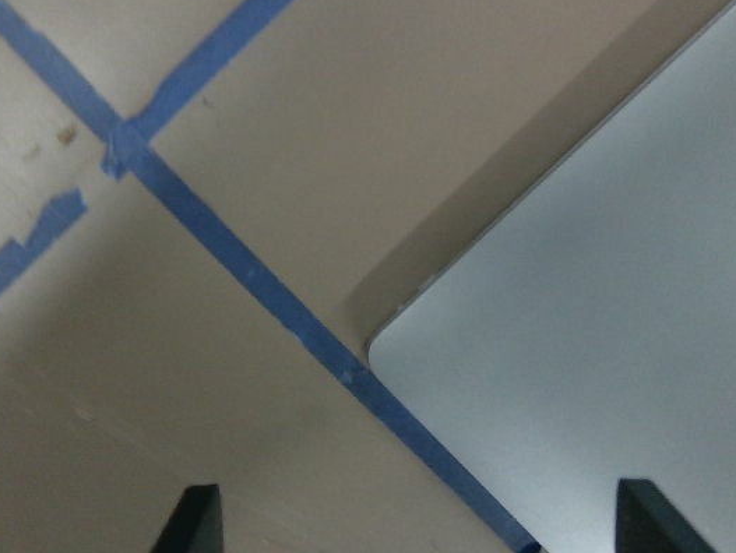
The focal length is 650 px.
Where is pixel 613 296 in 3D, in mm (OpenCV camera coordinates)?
(84, 7, 222)

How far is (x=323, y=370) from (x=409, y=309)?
38mm

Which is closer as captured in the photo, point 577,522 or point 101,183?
point 101,183

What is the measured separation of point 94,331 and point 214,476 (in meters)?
0.07

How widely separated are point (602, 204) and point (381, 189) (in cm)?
7.4

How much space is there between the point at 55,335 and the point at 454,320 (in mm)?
133

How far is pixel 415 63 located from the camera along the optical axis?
0.686 ft

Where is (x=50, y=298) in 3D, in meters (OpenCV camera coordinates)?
(-0.104, 0.007, 0.211)

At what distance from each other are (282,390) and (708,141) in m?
0.17

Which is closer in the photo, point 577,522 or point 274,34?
point 274,34

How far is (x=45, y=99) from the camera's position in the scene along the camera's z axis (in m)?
0.20

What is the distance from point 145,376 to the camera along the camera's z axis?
21.9 cm

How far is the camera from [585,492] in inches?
9.25

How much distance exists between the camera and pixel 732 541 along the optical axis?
245mm

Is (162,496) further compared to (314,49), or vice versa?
(162,496)

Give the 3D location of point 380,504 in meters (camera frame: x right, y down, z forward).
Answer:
(0.005, 0.083, 0.236)

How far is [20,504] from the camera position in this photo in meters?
0.22

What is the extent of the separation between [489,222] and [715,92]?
0.09m

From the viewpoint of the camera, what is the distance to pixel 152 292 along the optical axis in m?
0.21

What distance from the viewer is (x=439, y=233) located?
0.723 ft

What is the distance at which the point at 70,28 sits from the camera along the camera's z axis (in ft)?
0.65
